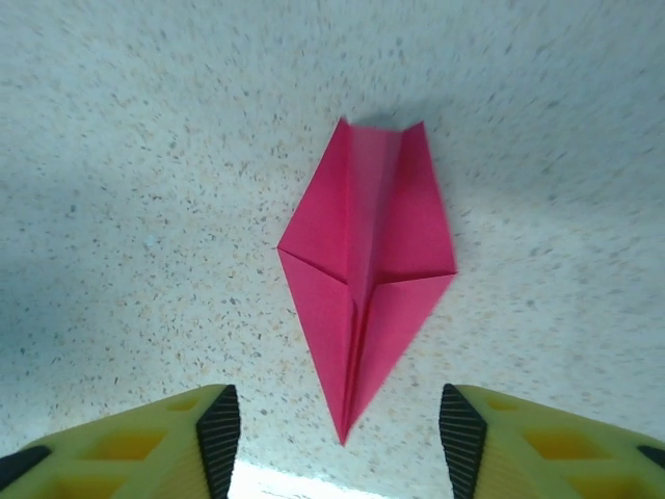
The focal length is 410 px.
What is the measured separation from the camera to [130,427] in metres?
0.069

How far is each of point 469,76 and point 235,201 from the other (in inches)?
6.97

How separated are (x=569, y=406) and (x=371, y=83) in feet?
0.790

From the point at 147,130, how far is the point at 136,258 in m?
0.092

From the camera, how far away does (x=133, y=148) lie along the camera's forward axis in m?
0.288

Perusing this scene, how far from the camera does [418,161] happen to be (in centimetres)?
25.9

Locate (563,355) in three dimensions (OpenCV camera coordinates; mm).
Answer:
(140, 62, 247)

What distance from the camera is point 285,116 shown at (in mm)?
279

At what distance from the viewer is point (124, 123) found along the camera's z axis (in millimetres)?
291

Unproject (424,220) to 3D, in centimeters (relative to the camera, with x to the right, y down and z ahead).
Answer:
(5.7, -2.0, 25.5)

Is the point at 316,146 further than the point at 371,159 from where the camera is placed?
Yes

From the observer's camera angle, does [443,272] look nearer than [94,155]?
Yes

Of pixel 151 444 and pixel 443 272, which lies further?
pixel 443 272

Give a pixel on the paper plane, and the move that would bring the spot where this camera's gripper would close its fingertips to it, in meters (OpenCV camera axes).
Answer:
[369, 265], offset (0.020, -0.027, 0.152)

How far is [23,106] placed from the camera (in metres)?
0.300

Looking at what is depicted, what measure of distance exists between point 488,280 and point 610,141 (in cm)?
11.7

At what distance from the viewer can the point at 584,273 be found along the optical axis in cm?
25.0

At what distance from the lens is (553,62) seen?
26.3 centimetres
